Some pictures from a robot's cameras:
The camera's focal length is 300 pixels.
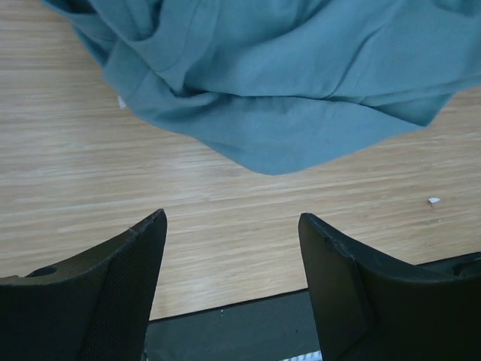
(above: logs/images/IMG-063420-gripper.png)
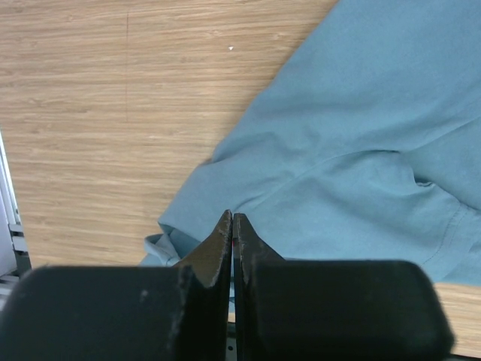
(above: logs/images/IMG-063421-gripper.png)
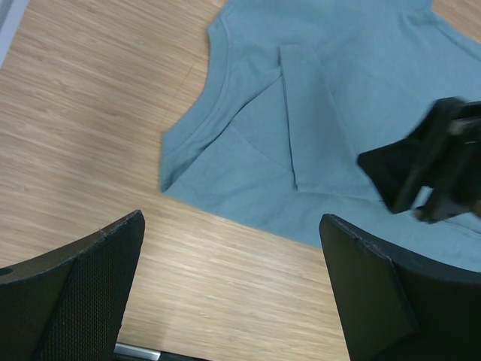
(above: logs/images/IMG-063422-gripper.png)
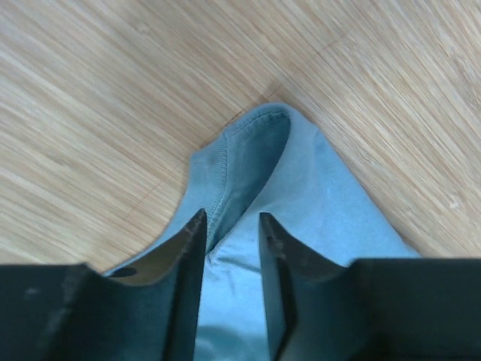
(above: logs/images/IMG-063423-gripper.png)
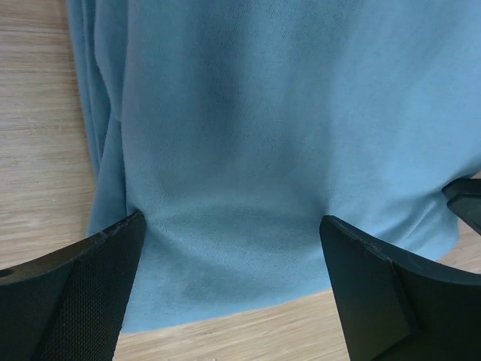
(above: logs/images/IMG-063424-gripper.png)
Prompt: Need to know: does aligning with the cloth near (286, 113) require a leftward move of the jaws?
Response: no

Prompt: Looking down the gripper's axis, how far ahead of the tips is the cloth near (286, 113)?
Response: 2.6 centimeters

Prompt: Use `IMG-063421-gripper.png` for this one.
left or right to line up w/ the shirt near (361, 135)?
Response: right

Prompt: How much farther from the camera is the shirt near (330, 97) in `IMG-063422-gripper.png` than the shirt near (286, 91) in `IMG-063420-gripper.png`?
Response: 18.3 centimeters

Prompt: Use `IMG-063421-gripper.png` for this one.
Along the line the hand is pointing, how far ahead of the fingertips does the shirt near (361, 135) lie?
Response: 11.7 centimeters

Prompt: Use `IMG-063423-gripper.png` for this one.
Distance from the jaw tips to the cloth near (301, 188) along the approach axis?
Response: 2.7 centimeters

